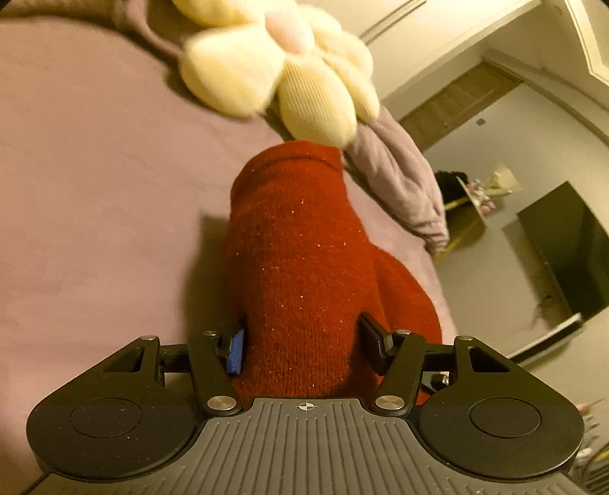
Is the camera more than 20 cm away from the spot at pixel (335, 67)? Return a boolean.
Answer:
true
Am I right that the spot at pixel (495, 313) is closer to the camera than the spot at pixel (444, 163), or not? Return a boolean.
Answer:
true
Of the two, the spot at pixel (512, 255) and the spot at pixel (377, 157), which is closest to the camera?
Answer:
the spot at pixel (377, 157)
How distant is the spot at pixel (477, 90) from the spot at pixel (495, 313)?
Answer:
about 266 cm
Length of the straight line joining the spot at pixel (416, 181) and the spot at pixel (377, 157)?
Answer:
about 13 cm
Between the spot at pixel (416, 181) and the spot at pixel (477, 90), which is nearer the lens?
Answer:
the spot at pixel (416, 181)
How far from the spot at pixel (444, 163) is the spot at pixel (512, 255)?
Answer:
about 131 cm
